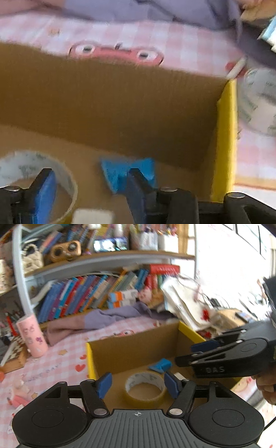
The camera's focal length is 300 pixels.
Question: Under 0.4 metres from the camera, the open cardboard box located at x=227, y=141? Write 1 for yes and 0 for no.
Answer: 1

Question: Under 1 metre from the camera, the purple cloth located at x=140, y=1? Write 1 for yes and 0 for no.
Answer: 1

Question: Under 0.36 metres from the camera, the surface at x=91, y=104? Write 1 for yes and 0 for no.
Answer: 1

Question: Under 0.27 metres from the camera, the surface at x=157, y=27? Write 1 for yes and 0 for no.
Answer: 0

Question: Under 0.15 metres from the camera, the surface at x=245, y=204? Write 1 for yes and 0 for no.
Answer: 1

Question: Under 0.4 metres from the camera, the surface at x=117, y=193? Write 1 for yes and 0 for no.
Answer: 1

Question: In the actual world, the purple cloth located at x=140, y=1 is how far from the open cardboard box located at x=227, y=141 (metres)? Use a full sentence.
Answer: As the crow flies, the purple cloth located at x=140, y=1 to the open cardboard box located at x=227, y=141 is 0.407 metres.

